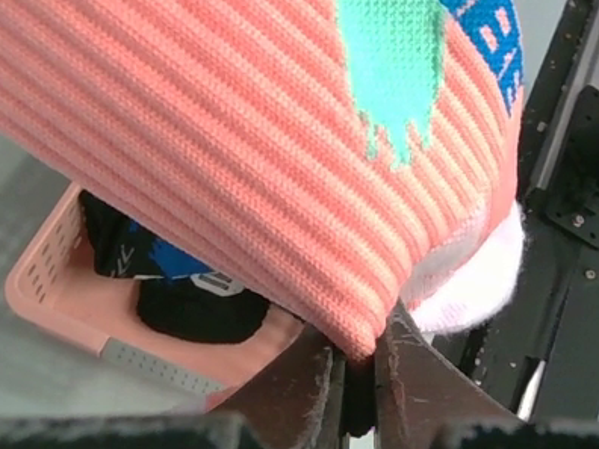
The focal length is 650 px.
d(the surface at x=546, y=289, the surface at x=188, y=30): 53.9 cm
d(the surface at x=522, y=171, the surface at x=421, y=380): 59.5 cm
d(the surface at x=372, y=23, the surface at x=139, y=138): 4.1 cm
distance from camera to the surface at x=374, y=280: 10.8 cm
